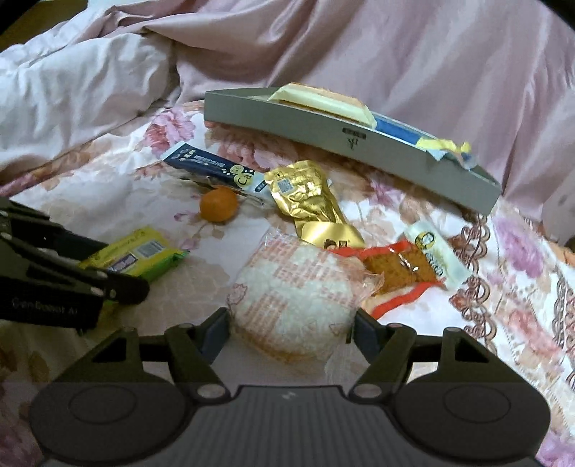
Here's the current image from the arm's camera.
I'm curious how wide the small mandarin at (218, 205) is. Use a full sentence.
The breadth of the small mandarin at (218, 205) is about 37 millimeters.
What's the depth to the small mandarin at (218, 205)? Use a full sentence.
The small mandarin at (218, 205) is at a depth of 234 millimeters.
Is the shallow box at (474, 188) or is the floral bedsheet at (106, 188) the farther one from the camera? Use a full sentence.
Comparing the floral bedsheet at (106, 188) and the shallow box at (474, 188), the more distant object is the floral bedsheet.
